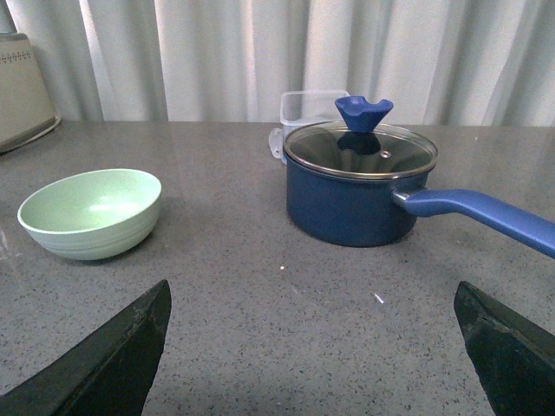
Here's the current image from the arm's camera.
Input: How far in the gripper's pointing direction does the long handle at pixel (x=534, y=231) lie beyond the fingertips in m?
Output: approx. 0.123 m
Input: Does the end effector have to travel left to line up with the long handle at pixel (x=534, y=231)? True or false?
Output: false
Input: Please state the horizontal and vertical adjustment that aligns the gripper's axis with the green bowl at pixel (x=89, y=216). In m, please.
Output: 0.230 m left, 0.137 m down
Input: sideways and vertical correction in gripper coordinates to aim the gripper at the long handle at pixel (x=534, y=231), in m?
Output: 0.169 m right, 0.060 m down
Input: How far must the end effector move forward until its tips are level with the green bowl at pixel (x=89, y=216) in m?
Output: approx. 0.271 m
